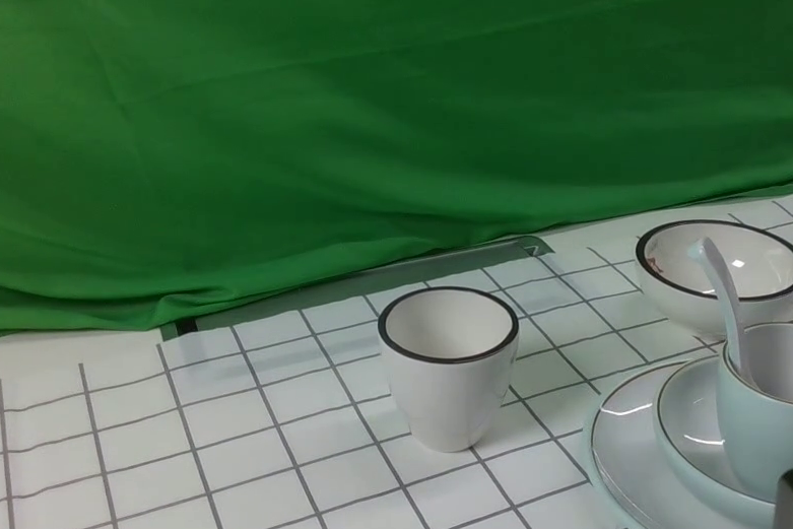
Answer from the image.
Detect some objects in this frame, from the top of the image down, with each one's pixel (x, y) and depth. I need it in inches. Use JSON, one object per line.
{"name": "white spoon", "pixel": [705, 252], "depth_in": 17.1}
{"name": "white cup with black rim", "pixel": [449, 353], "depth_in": 20.6}

